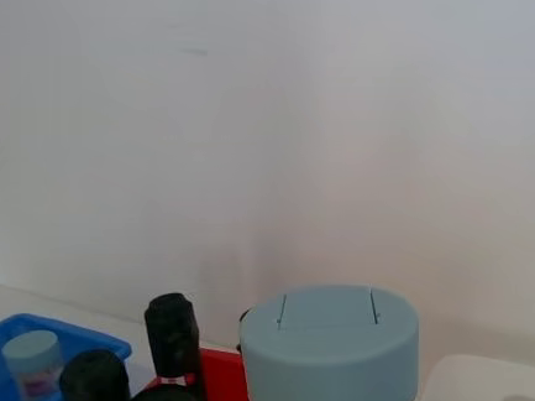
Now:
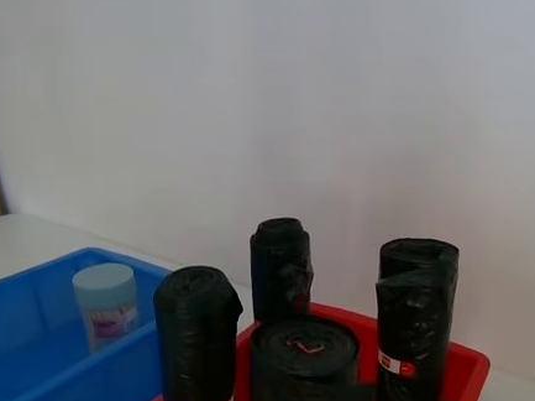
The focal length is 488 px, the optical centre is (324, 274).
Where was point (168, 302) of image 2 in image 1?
[69, 384]
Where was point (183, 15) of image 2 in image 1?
[86, 107]
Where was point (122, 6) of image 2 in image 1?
[32, 98]
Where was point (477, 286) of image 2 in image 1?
hidden
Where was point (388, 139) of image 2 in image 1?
[265, 208]
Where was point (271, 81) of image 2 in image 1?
[166, 161]
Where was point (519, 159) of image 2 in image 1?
[364, 223]
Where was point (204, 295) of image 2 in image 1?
[97, 374]
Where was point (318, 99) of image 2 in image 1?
[206, 177]
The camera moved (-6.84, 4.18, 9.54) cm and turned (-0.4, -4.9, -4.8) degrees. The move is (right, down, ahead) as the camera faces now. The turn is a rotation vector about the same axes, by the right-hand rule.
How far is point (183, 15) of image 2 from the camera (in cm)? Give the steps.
Same point in image 1: (86, 107)
Lens distortion: small
Corrected for the turn = (86, 107) rotated by (0.4, 4.9, 4.8) degrees = (149, 92)
Disparity in y = 92 - 15 = 77 px
Pixels from centre = 92 - 274 = -182 px
Depth = (focal length * move down - pixels from centre * move ahead) / disparity = (488 * 4.18 - (-182) * 9.54) / 77 = (2039.84 - (-1736.28)) / 77 = 3776.12 / 77 = 49.0 cm
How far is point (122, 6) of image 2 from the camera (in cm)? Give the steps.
Same point in image 1: (32, 98)
Lens distortion: small
Corrected for the turn = (32, 98) rotated by (0.4, 4.9, 4.8) degrees = (100, 81)
Disparity in y = 81 - 6 = 75 px
Pixels from centre = 81 - 274 = -193 px
Depth = (focal length * move down - pixels from centre * move ahead) / disparity = (488 * 4.18 - (-193) * 9.54) / 75 = (2039.84 - (-1841.22)) / 75 = 3881.06 / 75 = 51.7 cm
